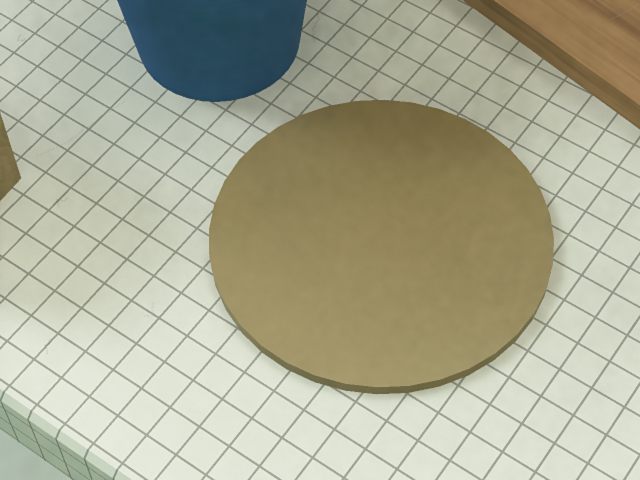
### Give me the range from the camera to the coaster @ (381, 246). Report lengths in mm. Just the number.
393

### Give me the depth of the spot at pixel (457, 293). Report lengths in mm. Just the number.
384

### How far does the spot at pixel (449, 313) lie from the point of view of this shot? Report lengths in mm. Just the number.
381

